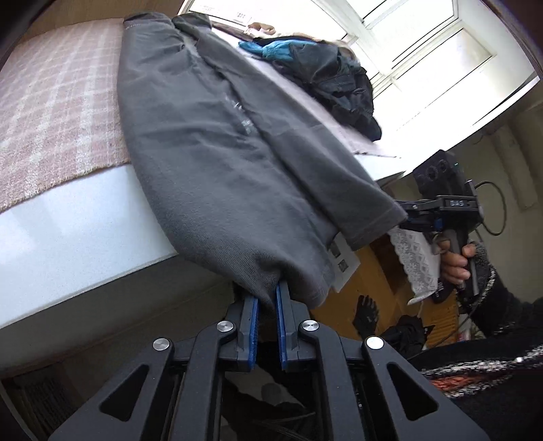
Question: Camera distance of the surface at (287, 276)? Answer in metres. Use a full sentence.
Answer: Along the camera's viewing axis, the surface at (287, 276) is 0.119 m out.

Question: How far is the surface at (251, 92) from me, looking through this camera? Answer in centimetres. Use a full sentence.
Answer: The distance from the camera to the surface at (251, 92) is 21.9 cm.

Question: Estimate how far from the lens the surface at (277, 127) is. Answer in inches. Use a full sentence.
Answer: The z-distance from the camera to the surface at (277, 127) is 7.8 in.

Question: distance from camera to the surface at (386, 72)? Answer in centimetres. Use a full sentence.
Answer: The distance from the camera to the surface at (386, 72) is 108.2 cm.

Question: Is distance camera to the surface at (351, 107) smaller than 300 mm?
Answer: No

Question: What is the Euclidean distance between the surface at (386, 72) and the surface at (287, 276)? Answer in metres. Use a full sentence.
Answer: The vector from the surface at (386, 72) to the surface at (287, 276) has a length of 1.816 m.

